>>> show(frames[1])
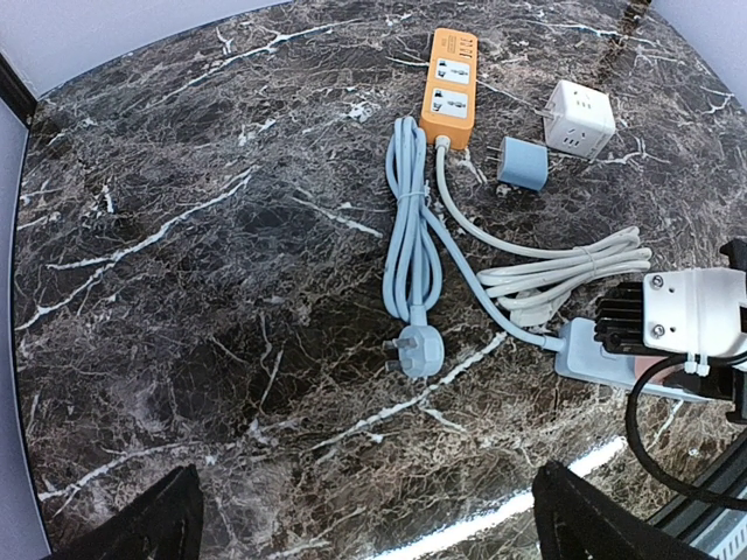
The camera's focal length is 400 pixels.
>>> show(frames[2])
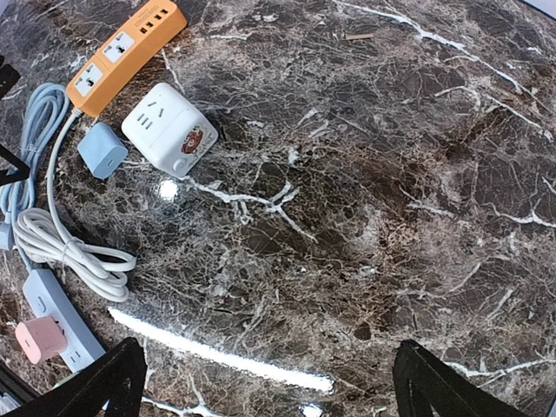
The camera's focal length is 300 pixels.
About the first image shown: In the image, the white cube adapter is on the right.
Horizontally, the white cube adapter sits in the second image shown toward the left.
